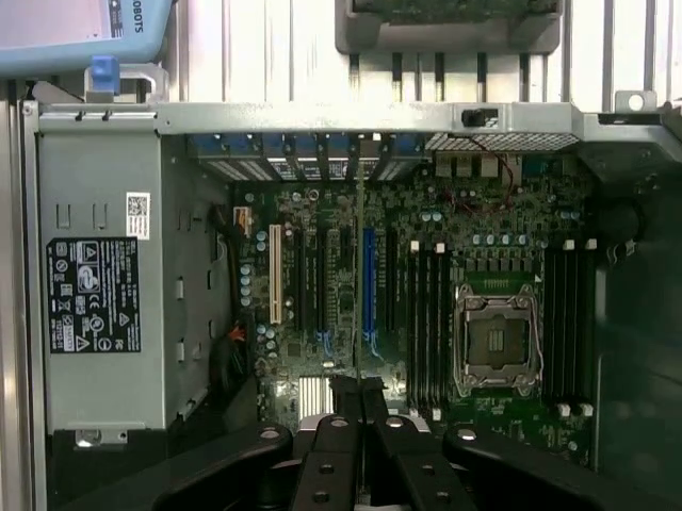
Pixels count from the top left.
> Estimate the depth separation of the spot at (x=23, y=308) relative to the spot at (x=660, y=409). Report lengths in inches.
around 3.7 inches
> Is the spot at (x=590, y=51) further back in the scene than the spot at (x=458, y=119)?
yes
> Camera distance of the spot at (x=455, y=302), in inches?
around 14.8 inches
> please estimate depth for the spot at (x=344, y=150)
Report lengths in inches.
around 10.5 inches
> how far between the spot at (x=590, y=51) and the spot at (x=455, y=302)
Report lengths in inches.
around 10.7 inches
